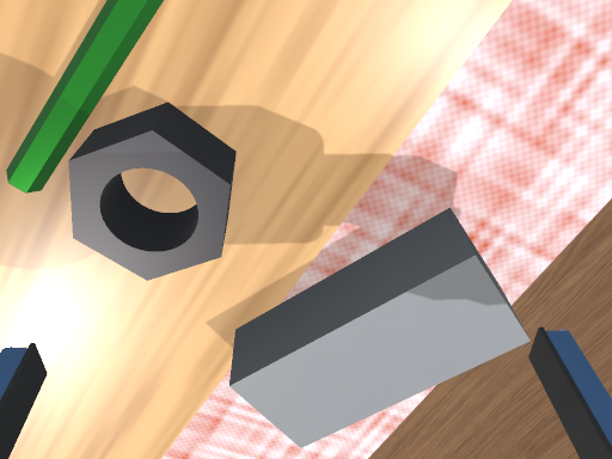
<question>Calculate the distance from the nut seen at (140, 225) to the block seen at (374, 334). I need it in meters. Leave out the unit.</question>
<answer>0.06</answer>
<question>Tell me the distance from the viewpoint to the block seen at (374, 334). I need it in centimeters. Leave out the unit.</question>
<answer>13</answer>
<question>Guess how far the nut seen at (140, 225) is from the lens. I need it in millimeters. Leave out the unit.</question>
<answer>124</answer>
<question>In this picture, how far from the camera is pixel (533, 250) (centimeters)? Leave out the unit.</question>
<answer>14</answer>
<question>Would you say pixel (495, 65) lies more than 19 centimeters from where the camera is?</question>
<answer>Nope.</answer>
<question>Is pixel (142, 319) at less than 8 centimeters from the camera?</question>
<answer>Nope.</answer>
